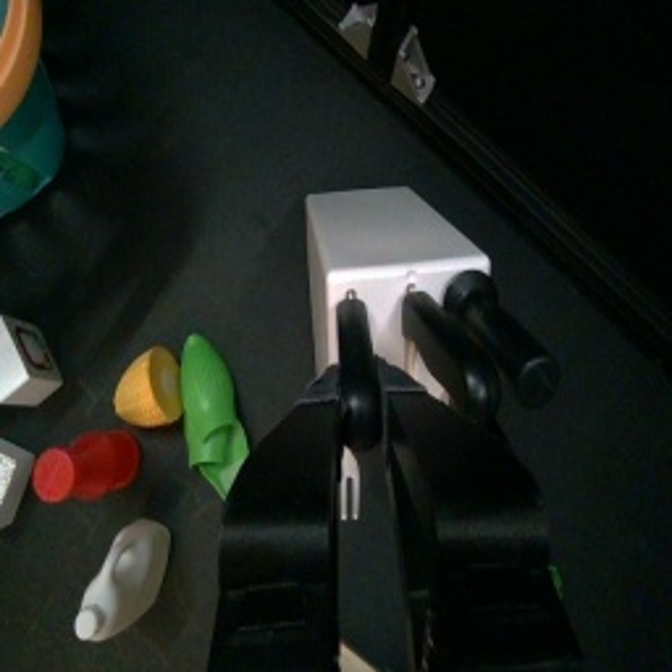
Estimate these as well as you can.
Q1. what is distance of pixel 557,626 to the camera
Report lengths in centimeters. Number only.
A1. 6.7

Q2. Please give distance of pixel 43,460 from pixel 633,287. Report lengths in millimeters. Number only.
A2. 369

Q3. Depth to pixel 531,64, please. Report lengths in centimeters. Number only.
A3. 23.5

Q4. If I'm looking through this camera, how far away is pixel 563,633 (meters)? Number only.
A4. 0.067

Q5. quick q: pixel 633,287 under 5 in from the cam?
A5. No

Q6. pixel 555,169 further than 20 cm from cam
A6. Yes

